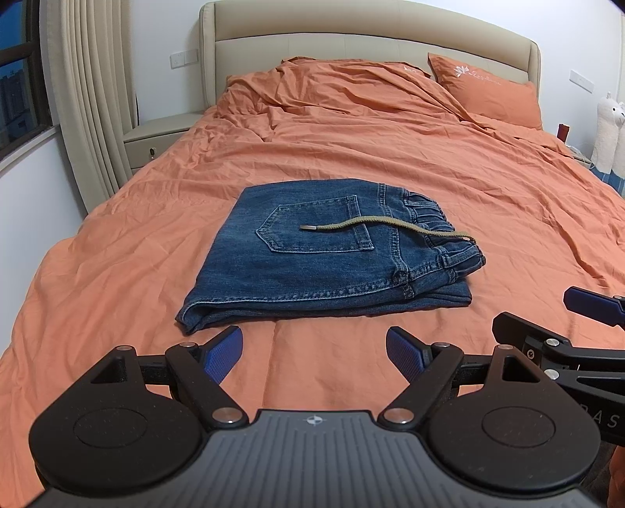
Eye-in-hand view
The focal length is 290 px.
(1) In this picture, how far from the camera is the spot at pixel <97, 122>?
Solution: 92.3 cm
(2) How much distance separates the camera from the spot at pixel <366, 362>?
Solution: 24.0 cm
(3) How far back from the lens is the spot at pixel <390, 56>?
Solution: 113.2 cm
